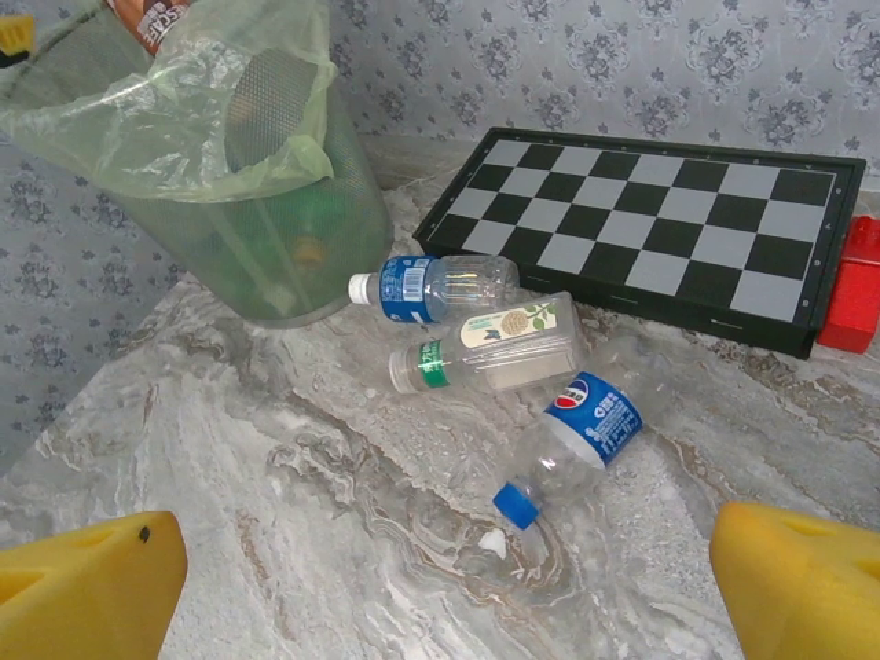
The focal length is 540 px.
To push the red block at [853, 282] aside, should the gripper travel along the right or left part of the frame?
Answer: Right
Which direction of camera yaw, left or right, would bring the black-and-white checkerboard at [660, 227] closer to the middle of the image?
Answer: Right
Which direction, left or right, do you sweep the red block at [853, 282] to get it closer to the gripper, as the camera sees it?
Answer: Left
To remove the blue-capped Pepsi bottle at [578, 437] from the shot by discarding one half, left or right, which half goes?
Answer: Right
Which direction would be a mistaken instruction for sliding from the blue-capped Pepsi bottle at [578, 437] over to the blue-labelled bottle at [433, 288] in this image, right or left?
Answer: Right
